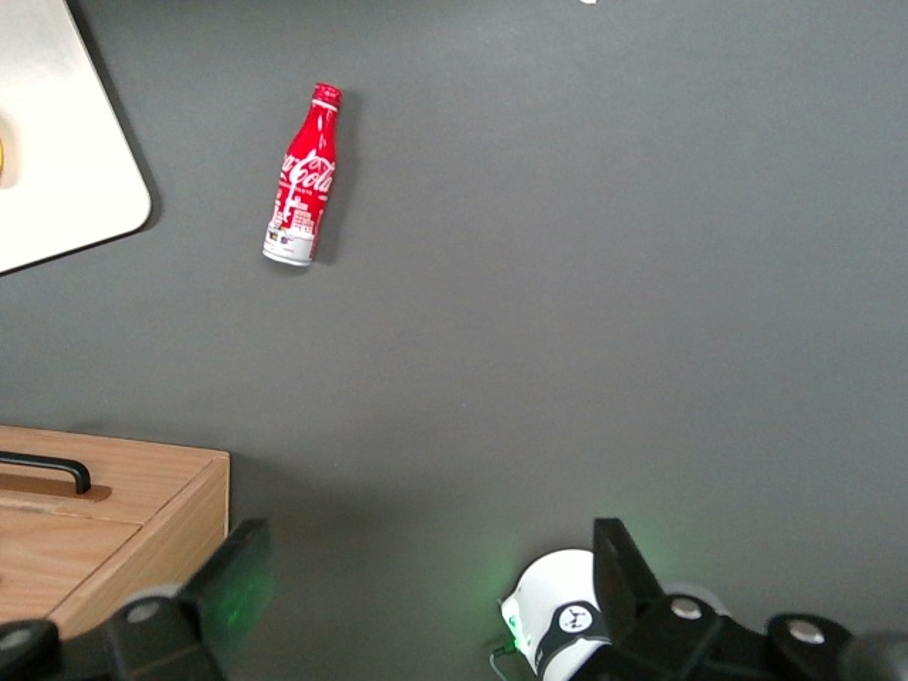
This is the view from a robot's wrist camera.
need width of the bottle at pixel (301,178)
0.052 m

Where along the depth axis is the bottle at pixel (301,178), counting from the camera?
0.557 m

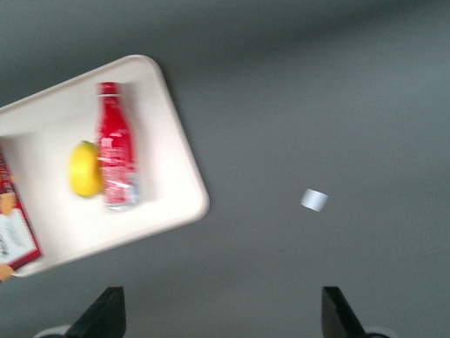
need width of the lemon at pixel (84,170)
0.042 m

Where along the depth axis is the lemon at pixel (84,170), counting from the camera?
0.488 m

